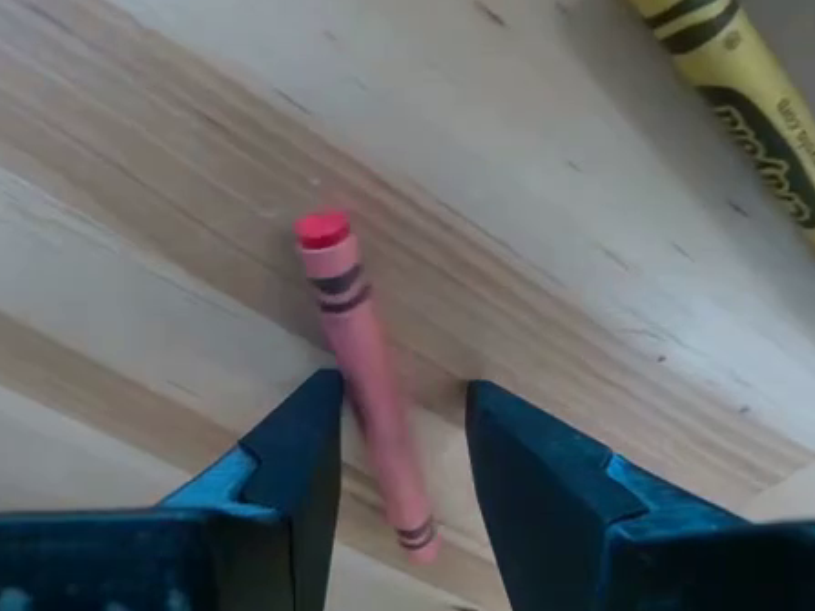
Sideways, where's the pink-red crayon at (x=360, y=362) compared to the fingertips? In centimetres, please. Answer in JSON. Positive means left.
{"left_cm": 1.1}
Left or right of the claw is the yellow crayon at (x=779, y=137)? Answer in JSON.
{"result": "right"}
